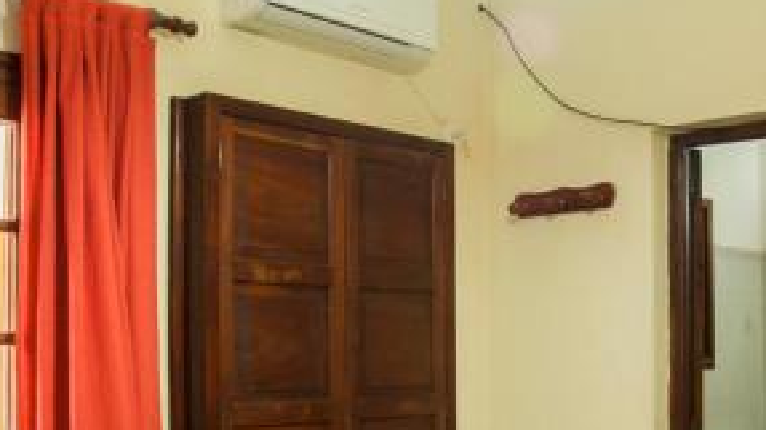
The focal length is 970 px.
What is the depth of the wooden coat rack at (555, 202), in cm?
332.8
